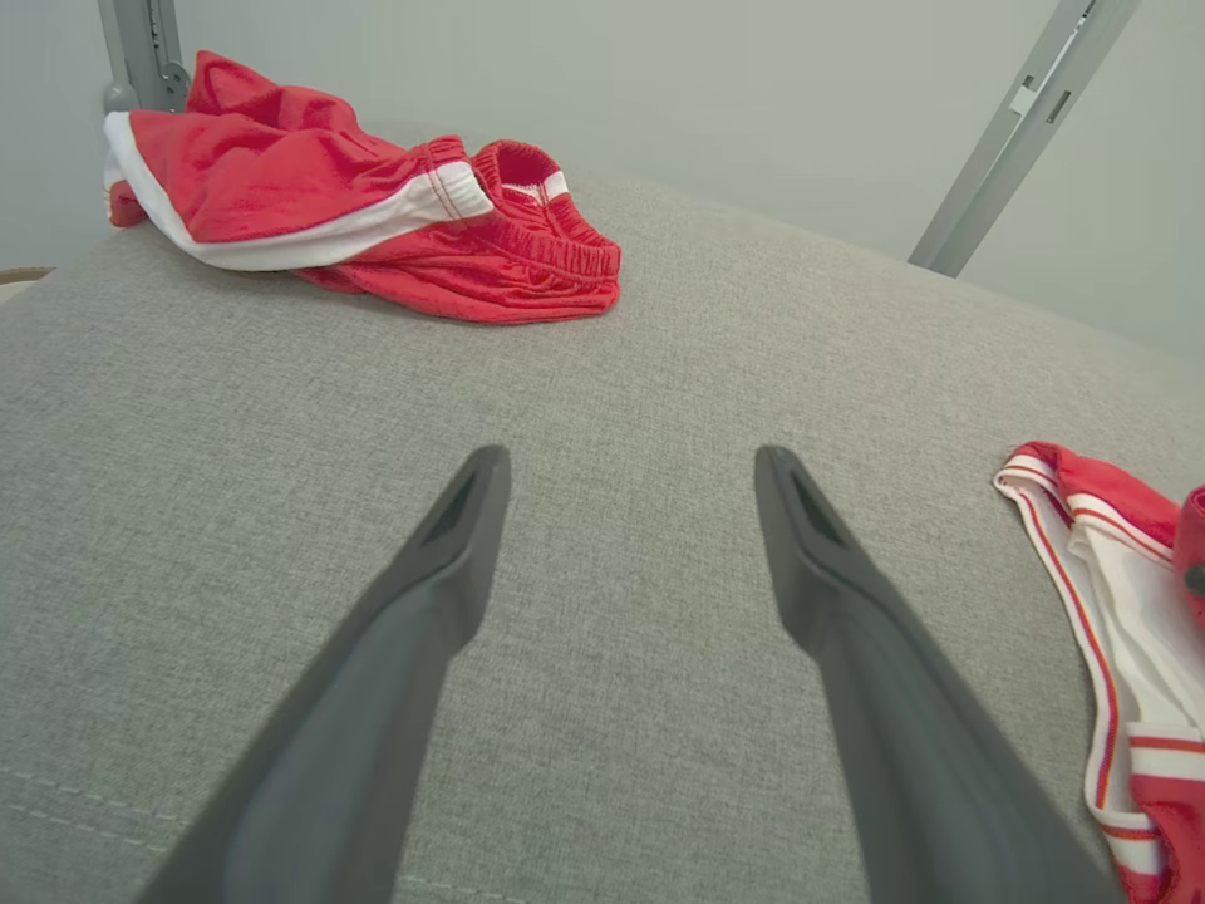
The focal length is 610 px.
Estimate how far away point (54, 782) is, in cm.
14.8
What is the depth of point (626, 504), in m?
0.229
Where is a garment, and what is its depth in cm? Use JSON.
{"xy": [269, 186], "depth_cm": 25.4}
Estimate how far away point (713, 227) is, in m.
0.428
